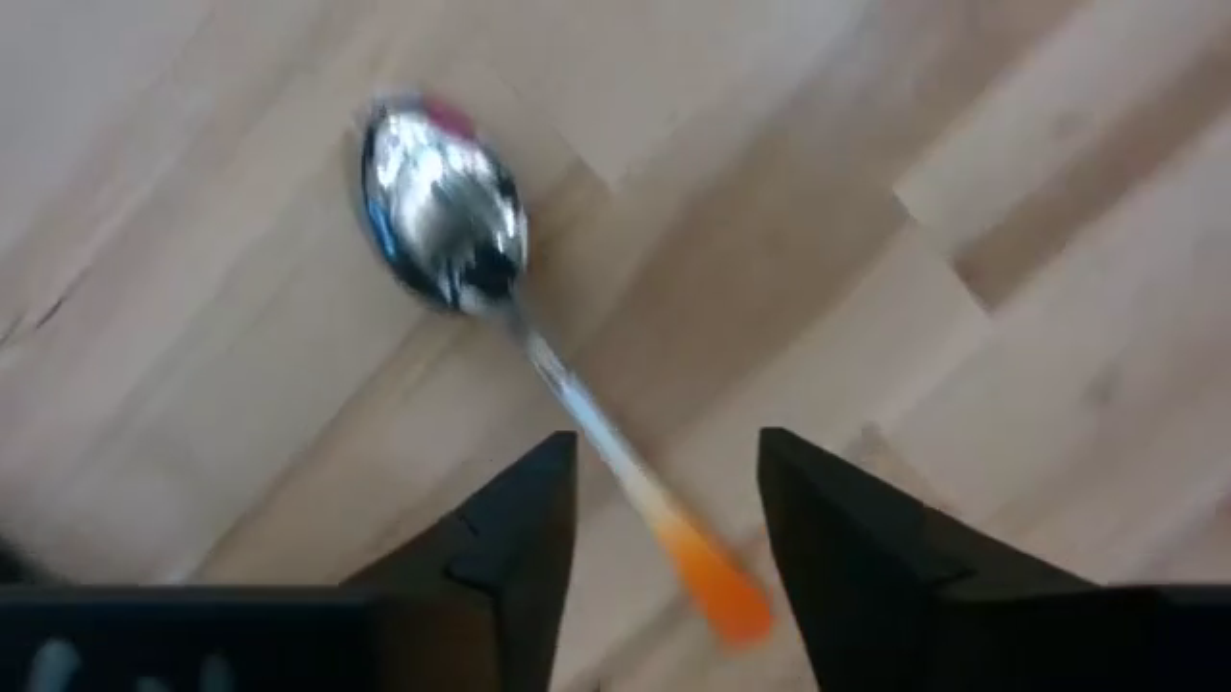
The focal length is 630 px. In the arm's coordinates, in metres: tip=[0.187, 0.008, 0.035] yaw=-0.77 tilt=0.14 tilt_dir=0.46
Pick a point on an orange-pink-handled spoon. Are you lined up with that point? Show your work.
Orange-pink-handled spoon: at (549, 375)
Spot straight below the gripper: (654, 391)
Offset right in the picture ≈ -0.025 m
Offset up in the picture ≈ 0.005 m
Picture right, in the arm's axes = (cos(yaw), sin(yaw)) = (cos(-0.77), sin(-0.77)) = (0.718, -0.696)
Picture up, in the arm's axes = (-sin(yaw), cos(yaw)) = (0.696, 0.718)
Move = offset right × picture right + offset up × picture up = -0.025 × (0.718, -0.696) + 0.005 × (0.696, 0.718) = (-0.014, 0.021) m
Goal = tip + move = (0.187, 0.008) + (-0.014, 0.021) = (0.173, 0.029) m
Distance to move = √((-0.014)² + 0.021²) = 0.025 m
Lined up (within 0.02 m)? 0.025 ≥ 0.02, so no
